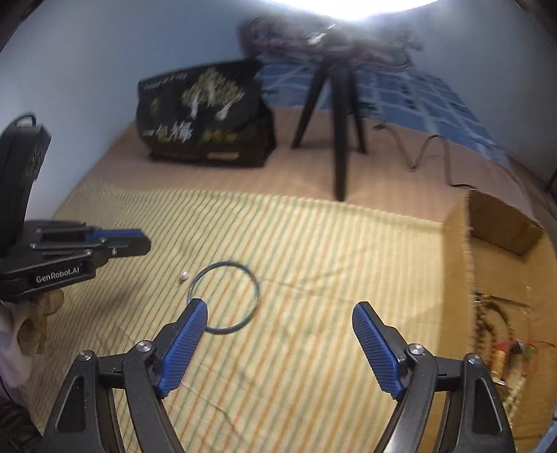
Find which of the spot at pixel (273, 281) and the spot at pixel (194, 116) lies farther from the camera. the spot at pixel (194, 116)
Find which of the spot at pixel (350, 309) and the spot at pixel (368, 346) lies farther from the camera. the spot at pixel (350, 309)
Find which of the spot at pixel (177, 366) and the spot at pixel (276, 259) lies farther from the camera. the spot at pixel (276, 259)
If you measured straight from the spot at pixel (273, 281) to the spot at pixel (350, 309) with a ruler, what would you get, in millimeters? A rough figure will do. ~73 mm
So how far away from us is the spot at pixel (140, 318) in this picture, in millimeters? A rough figure will do. ~182 mm
